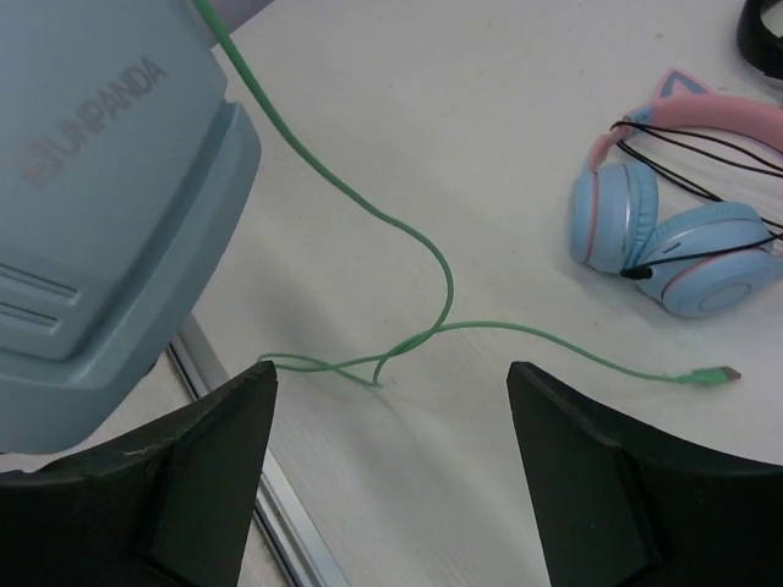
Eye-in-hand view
Query: Please estimate the fingertips' distance from the headphones at pixel (x=702, y=262). Report lengths in mm. Number only.
Result: 247
